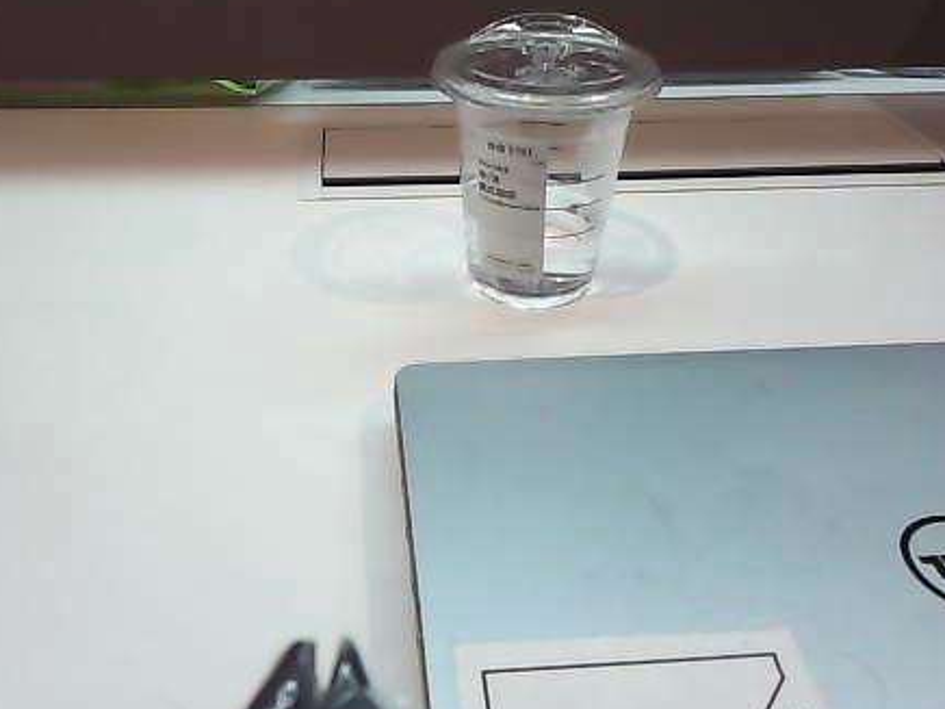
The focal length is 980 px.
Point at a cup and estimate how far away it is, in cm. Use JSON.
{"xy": [542, 87], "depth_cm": 39.2}
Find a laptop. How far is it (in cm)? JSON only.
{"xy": [813, 560], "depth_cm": 28.5}
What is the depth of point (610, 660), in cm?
25.3
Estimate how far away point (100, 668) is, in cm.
27.5
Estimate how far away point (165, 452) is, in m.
0.355
